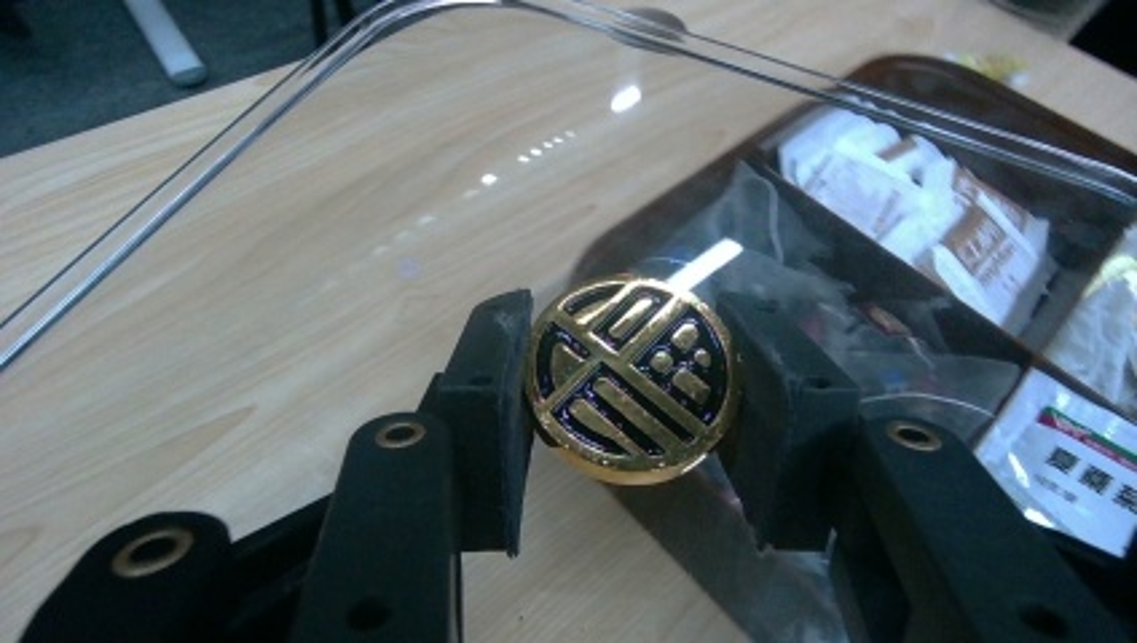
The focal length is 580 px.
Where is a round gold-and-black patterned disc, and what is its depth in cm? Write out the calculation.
Pixel: (628, 368)
Edge pixels: (631, 279), (631, 483)
Apparent size = 483 - 279 = 204 px
Physical size ≈ 3.3 cm
Depth = focal length × physical size / apparent size = 580 × 3.3 / 204 = 9.4 cm
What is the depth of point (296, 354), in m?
0.235
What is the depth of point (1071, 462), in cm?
18.1
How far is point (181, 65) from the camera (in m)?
1.235
